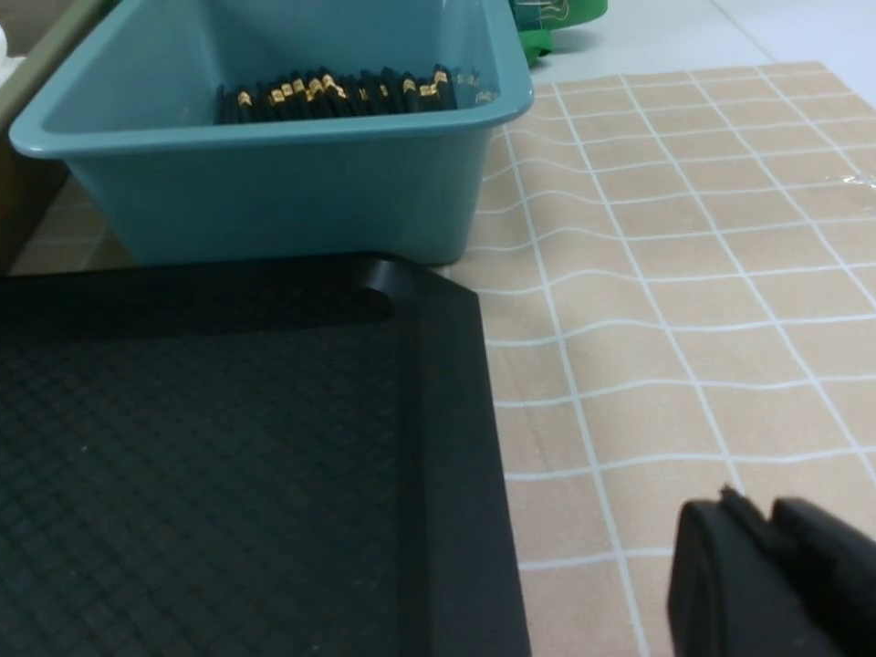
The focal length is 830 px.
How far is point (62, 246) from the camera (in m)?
0.452
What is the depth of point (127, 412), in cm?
34.2
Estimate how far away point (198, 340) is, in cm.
38.0
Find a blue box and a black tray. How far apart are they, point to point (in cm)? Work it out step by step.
Blue box: pixel (333, 185), depth ≈ 37.0 cm
Black tray: pixel (171, 459), depth ≈ 32.0 cm
Offset in the image plane ≈ 12.8 cm
Depth offset = 37.0 - 32.0 = 5.0 cm
Total distance = √(offset in the image plane² + depth offset²) = √(12.8² + 5.0²) = 13.7 cm
